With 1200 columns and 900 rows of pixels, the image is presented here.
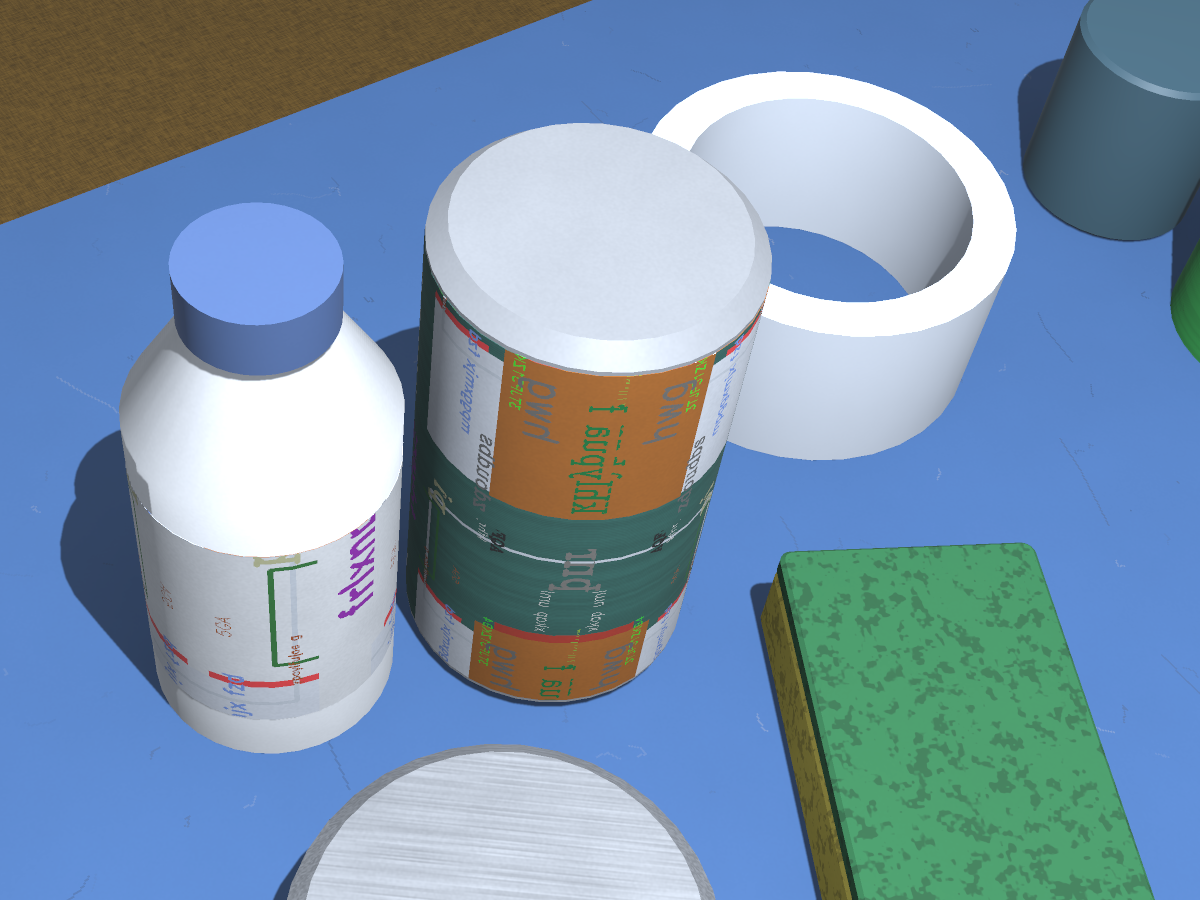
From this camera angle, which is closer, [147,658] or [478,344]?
[478,344]

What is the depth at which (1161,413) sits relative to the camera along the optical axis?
484mm

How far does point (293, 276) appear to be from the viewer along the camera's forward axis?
0.305m

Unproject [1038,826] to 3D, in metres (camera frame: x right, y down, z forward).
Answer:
(0.092, 0.079, 0.368)

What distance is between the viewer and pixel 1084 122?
504 mm

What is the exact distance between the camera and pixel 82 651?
0.398m

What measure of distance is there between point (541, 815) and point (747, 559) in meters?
0.111

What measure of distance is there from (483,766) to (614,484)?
6.4 centimetres

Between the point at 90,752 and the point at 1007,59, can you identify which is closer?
the point at 90,752

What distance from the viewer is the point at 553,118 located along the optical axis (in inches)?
20.92

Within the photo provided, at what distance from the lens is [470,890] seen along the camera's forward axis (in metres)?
0.335

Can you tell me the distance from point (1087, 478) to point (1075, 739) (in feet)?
0.341

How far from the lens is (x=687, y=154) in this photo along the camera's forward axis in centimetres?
34.4

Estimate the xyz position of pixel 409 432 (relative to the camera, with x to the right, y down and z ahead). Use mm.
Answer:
(-49, -4, 449)

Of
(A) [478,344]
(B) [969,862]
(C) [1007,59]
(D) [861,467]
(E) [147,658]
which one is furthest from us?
(C) [1007,59]

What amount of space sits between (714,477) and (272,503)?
96 mm

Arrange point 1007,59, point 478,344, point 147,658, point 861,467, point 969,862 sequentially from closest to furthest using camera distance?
1. point 478,344
2. point 969,862
3. point 147,658
4. point 861,467
5. point 1007,59

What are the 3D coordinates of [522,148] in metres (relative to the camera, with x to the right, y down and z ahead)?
(-0.015, -0.058, 0.339)

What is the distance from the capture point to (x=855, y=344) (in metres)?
0.424

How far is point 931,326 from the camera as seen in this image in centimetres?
42.7

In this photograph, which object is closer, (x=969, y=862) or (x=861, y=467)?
(x=969, y=862)

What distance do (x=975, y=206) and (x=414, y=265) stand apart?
0.153m

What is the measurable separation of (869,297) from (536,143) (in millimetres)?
182
